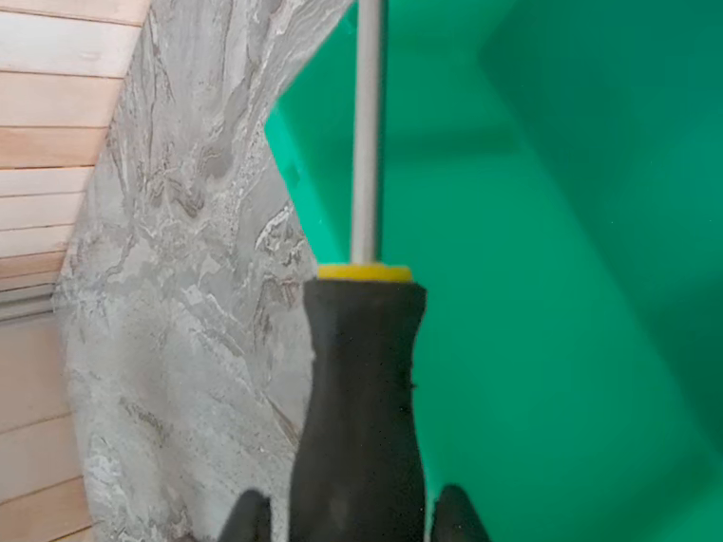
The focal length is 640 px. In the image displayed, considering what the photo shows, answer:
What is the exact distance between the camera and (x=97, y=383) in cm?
67.2

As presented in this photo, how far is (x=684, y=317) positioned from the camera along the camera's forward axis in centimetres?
15.9

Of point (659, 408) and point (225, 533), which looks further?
point (659, 408)

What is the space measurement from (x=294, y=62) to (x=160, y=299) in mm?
252

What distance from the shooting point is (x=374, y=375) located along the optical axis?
8.7 centimetres

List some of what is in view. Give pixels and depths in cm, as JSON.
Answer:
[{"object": "screwdriver", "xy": [358, 390], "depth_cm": 8.6}]

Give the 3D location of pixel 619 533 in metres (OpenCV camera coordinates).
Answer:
(0.053, 0.049, 0.140)

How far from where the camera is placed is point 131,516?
618 millimetres

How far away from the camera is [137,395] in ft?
1.843

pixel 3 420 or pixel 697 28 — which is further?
pixel 3 420

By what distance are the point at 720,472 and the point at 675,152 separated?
0.072 meters

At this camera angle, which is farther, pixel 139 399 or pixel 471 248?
pixel 139 399

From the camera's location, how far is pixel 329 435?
0.277ft

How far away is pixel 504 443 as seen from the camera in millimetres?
138

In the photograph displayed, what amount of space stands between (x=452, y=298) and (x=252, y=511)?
78 mm

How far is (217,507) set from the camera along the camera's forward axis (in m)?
0.438

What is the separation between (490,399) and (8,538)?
775mm

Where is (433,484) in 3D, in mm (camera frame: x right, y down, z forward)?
(13, 36, 125)
